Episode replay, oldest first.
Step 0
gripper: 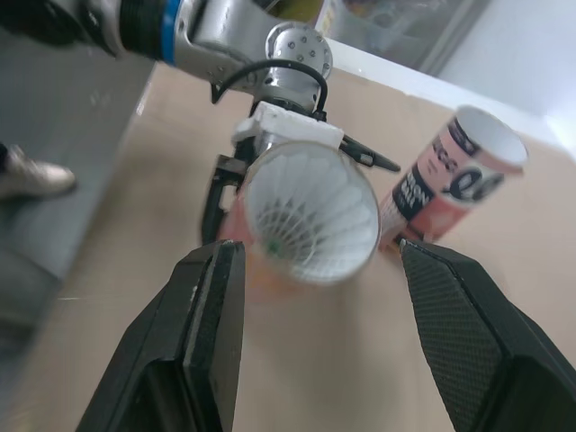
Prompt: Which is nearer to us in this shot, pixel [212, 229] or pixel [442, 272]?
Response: pixel [442, 272]

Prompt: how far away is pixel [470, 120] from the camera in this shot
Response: 279mm

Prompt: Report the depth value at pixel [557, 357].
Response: 59mm

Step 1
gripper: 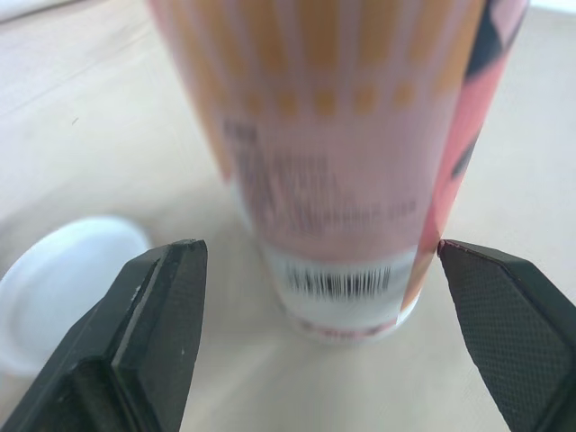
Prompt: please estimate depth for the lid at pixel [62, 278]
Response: 160mm

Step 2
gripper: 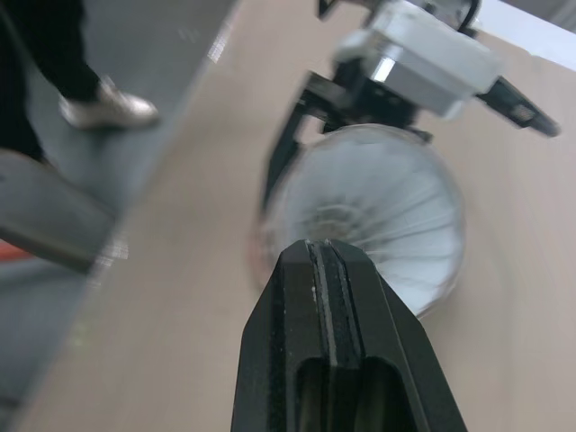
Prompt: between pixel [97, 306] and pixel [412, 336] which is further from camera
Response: pixel [97, 306]

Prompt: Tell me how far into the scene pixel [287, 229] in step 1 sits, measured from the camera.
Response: 74mm

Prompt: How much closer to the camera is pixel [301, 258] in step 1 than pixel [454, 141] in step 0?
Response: 191mm

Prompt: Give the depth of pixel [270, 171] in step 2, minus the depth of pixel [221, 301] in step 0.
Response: 111mm

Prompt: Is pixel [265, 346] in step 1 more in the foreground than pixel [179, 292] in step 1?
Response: no

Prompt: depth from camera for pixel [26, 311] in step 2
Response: 798mm

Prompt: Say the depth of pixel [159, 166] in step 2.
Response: 252mm

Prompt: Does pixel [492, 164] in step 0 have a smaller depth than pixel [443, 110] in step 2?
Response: no

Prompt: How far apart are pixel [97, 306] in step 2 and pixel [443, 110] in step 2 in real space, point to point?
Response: 207mm

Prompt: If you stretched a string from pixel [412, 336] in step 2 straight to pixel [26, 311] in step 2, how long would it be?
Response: 982mm

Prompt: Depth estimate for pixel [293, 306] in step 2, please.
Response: 64mm

